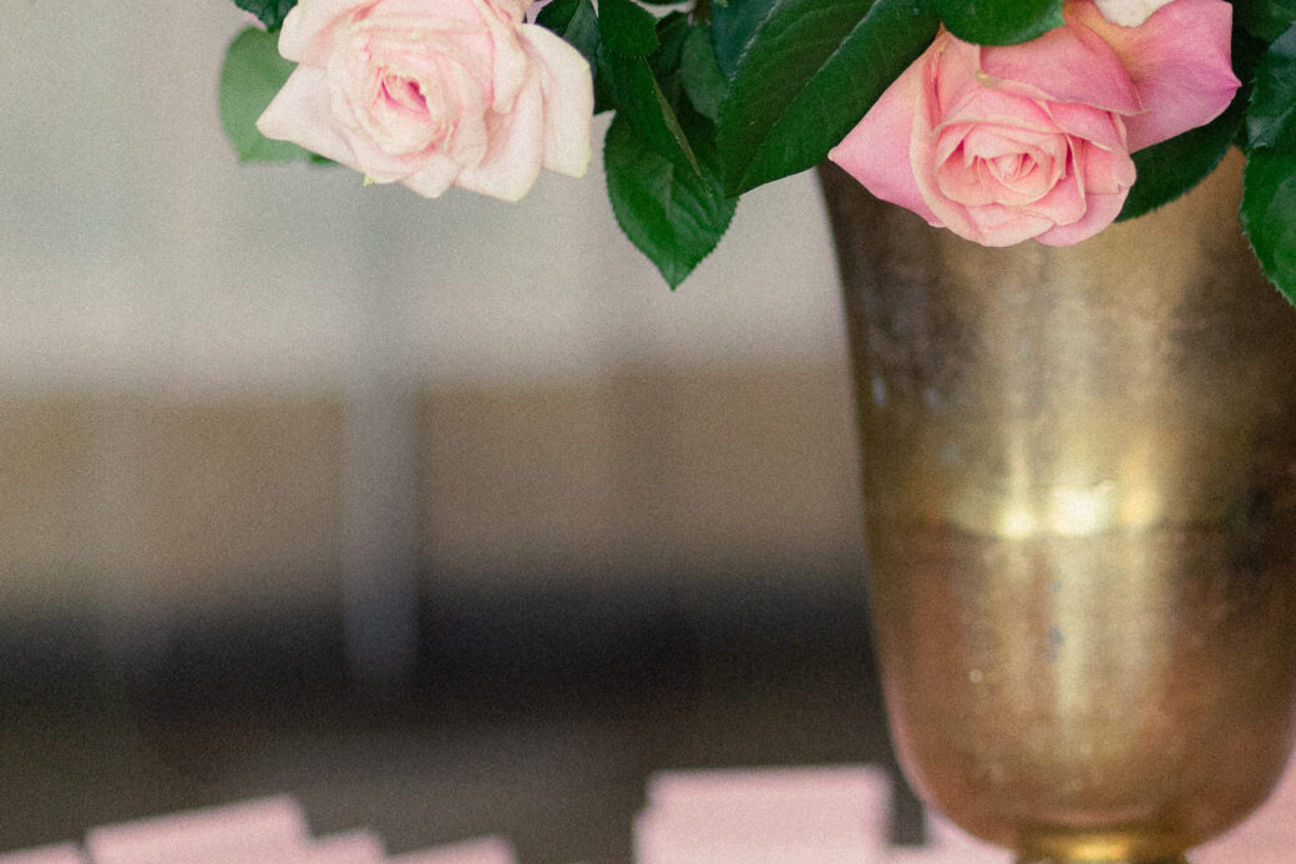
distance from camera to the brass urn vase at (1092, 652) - 1.3 metres
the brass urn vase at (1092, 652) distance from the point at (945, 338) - 0.1 metres
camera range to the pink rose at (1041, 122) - 1.1 metres
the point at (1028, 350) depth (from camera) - 1.3 metres
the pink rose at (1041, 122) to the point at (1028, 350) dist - 0.2 metres
